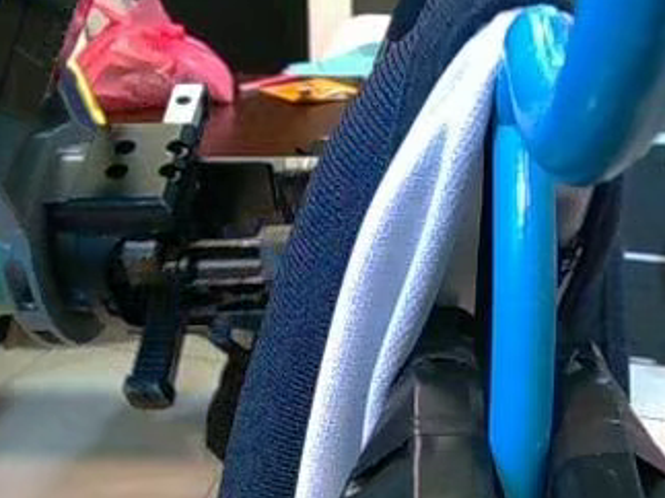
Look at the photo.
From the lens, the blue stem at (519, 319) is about 77 mm away.
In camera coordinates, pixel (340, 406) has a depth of 93 mm.
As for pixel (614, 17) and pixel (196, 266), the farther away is pixel (196, 266).
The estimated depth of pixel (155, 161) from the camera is 240 mm.
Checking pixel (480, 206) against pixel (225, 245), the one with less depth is pixel (480, 206).
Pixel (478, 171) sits 92 mm from the camera.
